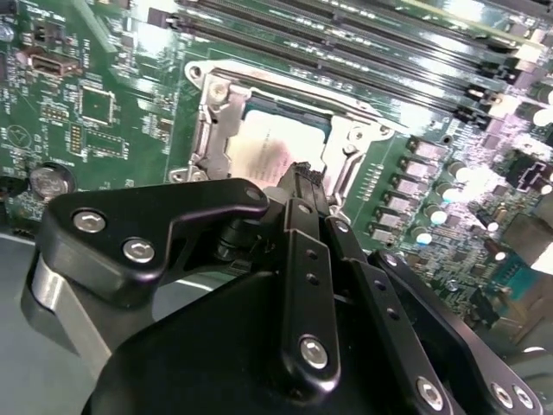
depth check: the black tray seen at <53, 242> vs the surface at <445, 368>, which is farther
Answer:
Black tray not visible.
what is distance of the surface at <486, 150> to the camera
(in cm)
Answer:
17.1
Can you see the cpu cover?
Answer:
Yes.
